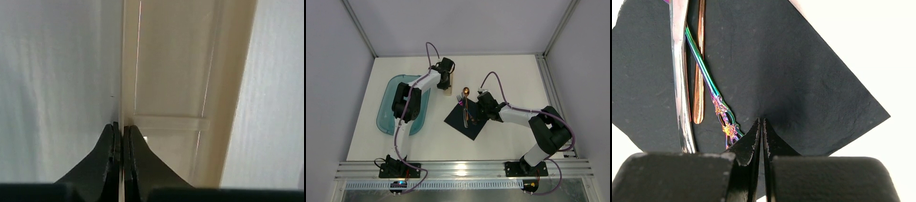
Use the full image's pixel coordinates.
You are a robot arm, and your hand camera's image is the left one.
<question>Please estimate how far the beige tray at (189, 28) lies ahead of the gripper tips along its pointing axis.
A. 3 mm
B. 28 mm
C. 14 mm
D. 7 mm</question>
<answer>B</answer>
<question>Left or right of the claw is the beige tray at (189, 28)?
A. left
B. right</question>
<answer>B</answer>
